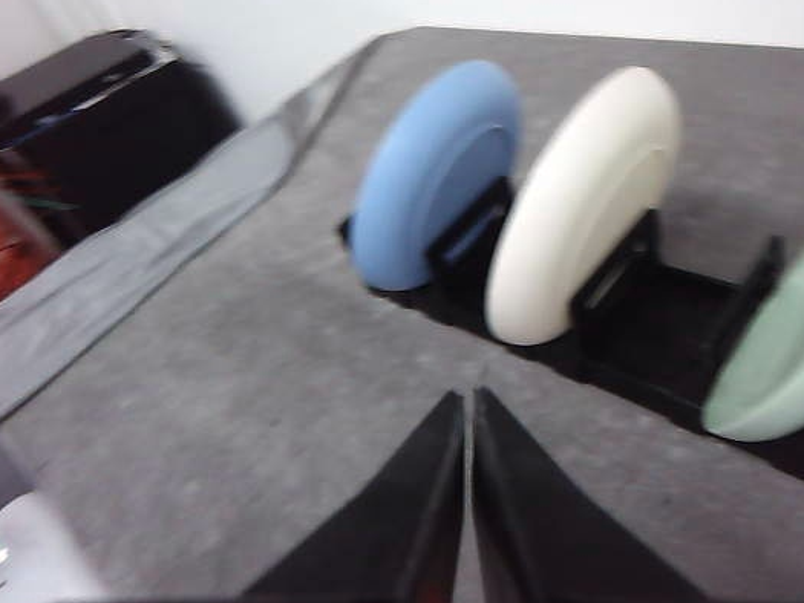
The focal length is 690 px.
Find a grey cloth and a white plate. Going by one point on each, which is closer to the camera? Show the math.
Grey cloth: pixel (244, 401), depth ≈ 57.1 cm
White plate: pixel (601, 172), depth ≈ 38.1 cm
Compare the depths: 38.1 < 57.1
Closer to the camera: white plate
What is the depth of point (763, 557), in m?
0.36
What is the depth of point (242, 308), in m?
0.67
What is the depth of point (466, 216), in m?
0.55
